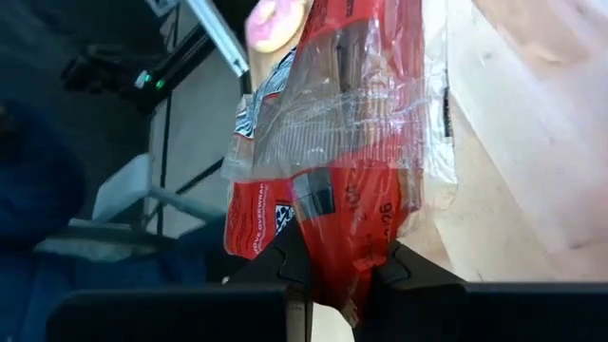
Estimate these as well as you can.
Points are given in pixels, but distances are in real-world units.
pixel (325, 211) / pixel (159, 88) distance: 563 mm
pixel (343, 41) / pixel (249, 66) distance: 364 mm
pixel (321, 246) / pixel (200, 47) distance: 514 mm
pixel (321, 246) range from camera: 72 mm
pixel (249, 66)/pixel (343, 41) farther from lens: Pixel (249, 66)
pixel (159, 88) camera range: 546 mm
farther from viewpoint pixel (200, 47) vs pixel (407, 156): Pixel (200, 47)
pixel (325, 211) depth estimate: 70 mm
